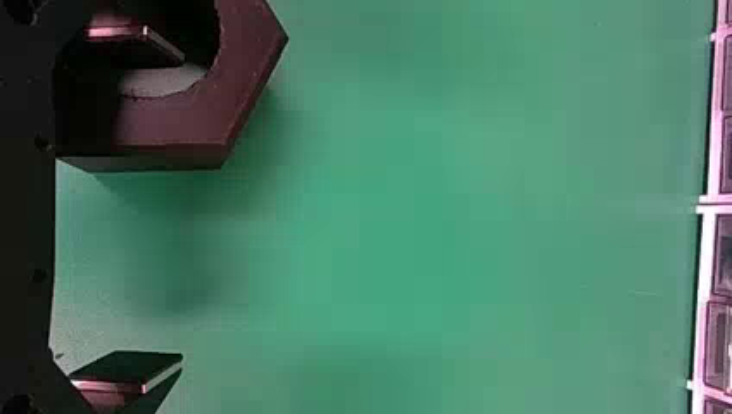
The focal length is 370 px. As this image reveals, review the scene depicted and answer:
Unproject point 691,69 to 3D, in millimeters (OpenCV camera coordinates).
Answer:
(307, -134, 350)

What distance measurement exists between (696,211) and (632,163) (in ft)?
0.294

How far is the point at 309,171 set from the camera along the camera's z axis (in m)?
0.225

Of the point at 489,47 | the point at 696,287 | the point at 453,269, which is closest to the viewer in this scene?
the point at 453,269

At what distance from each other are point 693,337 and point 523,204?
0.216 meters

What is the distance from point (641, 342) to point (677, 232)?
0.107 metres

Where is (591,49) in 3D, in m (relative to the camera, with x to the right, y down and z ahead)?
(0.191, -0.138, 0.315)

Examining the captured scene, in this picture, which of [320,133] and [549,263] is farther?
[549,263]

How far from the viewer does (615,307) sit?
309 millimetres

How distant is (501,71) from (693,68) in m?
0.220

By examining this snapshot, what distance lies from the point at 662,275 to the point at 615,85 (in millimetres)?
173

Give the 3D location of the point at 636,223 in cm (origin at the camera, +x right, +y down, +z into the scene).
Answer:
(23.3, 1.1, 32.0)

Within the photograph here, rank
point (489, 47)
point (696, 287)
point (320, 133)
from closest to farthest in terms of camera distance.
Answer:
point (320, 133) < point (489, 47) < point (696, 287)

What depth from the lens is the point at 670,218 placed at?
1.094 feet

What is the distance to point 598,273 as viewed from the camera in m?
0.305

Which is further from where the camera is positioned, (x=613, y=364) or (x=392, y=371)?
(x=613, y=364)

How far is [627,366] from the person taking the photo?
311 millimetres

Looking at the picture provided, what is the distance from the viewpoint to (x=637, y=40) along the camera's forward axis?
0.332 m

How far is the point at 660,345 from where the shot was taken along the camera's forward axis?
32.3 cm

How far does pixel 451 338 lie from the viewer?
0.257 meters

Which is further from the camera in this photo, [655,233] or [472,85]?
[655,233]

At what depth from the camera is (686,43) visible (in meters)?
0.349

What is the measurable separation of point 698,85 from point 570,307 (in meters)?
0.256
